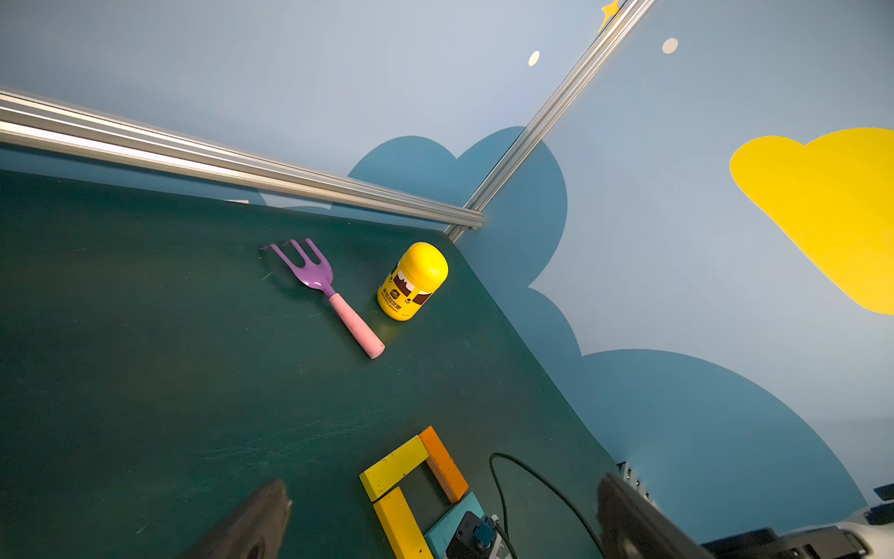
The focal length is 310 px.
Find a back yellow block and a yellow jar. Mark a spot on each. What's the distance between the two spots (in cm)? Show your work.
Back yellow block: at (386, 472), depth ≈ 33.5 cm
Yellow jar: at (417, 276), depth ≈ 44.7 cm
Offset across the image ≈ 20.4 cm
Depth offset = 44.7 - 33.5 = 11.2 cm
Total distance = √(offset across the image² + depth offset²) = √(20.4² + 11.2²) = 23.3 cm
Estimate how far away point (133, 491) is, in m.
0.223
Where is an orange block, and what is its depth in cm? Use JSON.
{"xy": [439, 460], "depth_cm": 38.6}
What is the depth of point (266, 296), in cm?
37.9
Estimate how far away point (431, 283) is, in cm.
45.5
